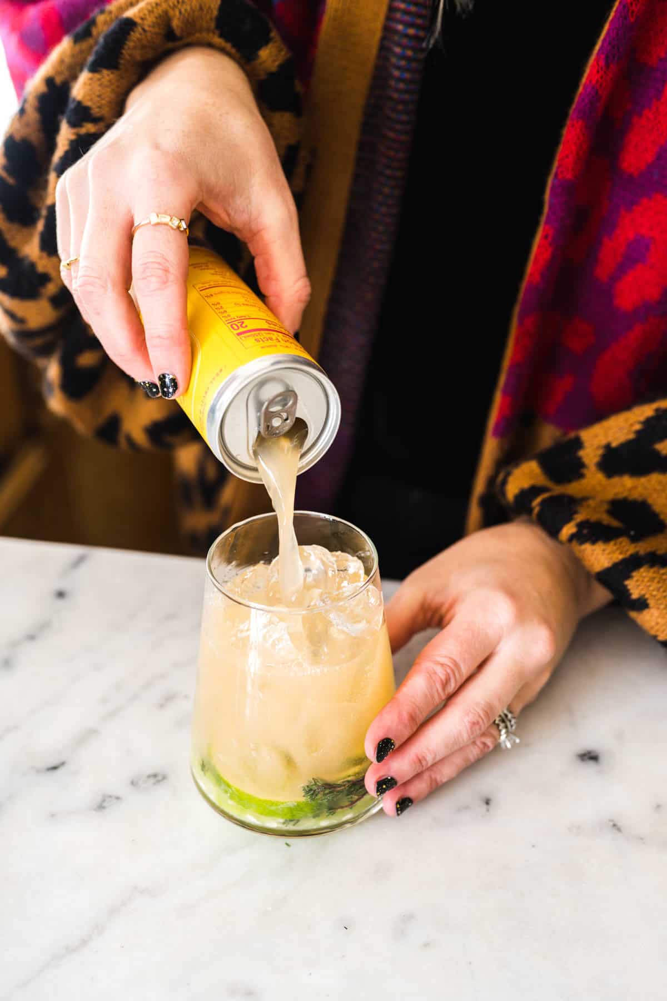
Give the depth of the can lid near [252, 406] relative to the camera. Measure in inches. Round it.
20
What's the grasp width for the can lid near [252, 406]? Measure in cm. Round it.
5
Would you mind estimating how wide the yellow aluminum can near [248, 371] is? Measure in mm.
54
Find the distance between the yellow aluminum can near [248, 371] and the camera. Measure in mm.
483
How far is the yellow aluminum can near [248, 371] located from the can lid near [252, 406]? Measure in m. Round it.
0.02
